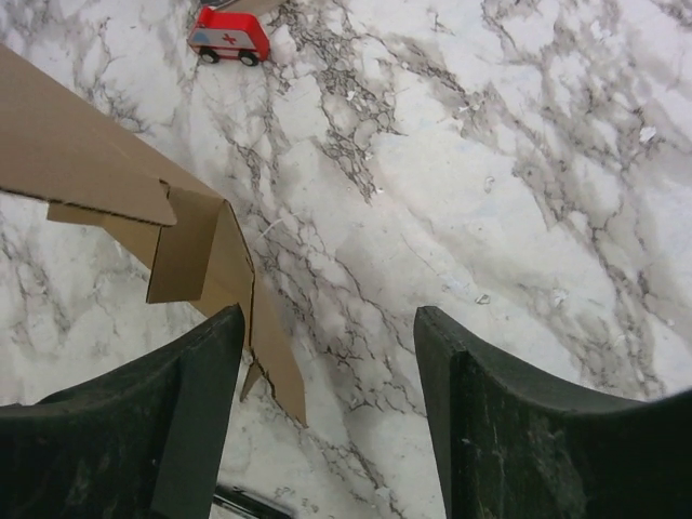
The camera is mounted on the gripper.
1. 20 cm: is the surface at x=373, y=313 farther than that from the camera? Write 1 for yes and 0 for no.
1
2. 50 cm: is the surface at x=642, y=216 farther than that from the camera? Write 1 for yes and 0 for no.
0
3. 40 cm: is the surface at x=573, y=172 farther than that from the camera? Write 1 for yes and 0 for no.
0
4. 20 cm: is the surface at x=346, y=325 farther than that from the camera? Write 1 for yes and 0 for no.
1
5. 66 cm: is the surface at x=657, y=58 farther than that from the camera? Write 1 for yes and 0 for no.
0
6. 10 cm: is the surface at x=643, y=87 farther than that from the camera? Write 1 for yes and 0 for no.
1
